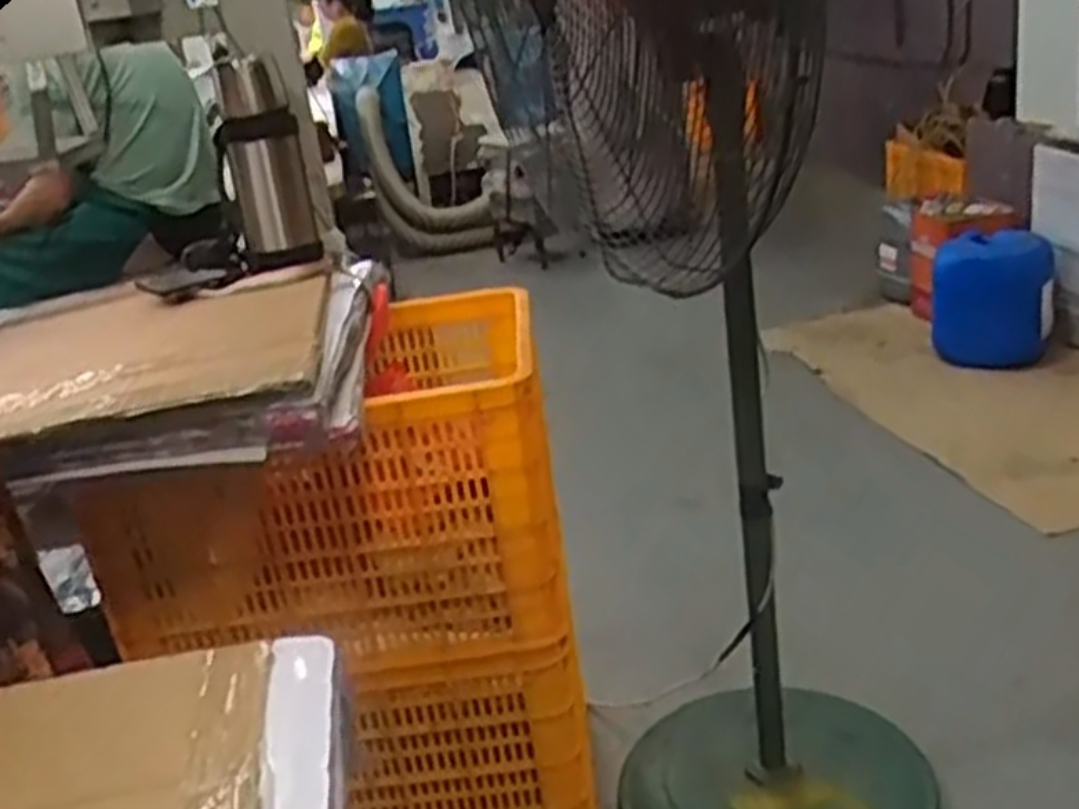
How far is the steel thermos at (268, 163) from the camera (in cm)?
175.1
